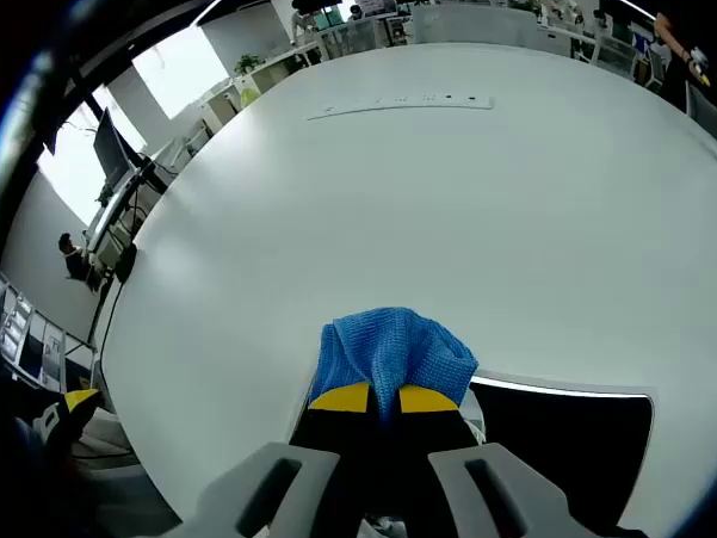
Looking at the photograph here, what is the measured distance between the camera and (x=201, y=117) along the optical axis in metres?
3.20

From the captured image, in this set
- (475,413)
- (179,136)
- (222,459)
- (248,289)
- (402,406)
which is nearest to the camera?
(402,406)

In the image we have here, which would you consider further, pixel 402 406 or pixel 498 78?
pixel 498 78

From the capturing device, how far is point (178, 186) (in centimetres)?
48.7

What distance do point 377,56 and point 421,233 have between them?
75.8cm

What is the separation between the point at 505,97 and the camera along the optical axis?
262mm

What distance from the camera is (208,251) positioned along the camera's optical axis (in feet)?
0.87

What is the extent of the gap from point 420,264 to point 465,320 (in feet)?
0.16

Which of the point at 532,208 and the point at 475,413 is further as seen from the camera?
the point at 532,208

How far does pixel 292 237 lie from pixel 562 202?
241 mm

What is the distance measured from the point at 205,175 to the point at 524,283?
550 mm

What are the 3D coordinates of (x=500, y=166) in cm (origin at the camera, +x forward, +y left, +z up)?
(19.2, -13.0, 9.6)

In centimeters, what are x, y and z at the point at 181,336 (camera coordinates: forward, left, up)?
(20.9, 18.7, -7.0)

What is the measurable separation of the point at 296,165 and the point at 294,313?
203mm

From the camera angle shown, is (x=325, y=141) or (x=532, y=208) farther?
(x=325, y=141)

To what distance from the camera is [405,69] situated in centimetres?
41.9

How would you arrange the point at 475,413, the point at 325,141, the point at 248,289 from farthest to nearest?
the point at 325,141 > the point at 248,289 > the point at 475,413

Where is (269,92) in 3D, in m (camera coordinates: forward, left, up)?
(0.719, 0.338, 0.654)

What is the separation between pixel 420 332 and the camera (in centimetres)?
10.6

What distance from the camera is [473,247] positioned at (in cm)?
16.1

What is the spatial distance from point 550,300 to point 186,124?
4949 mm

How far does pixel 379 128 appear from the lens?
0.28 m

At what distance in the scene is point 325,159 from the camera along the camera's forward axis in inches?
10.96
